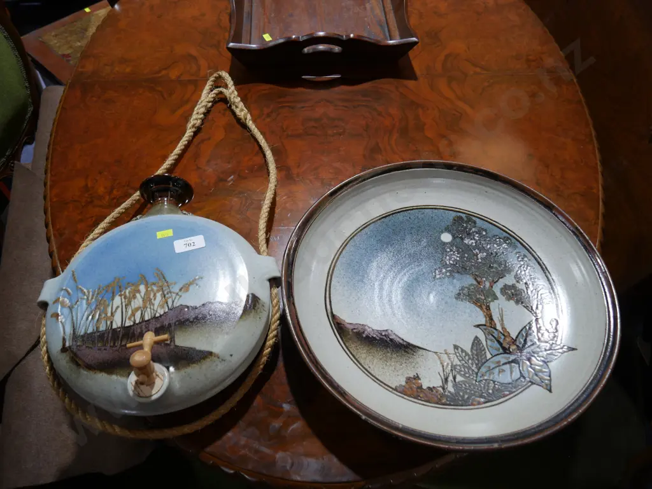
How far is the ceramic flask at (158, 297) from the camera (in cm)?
67.9
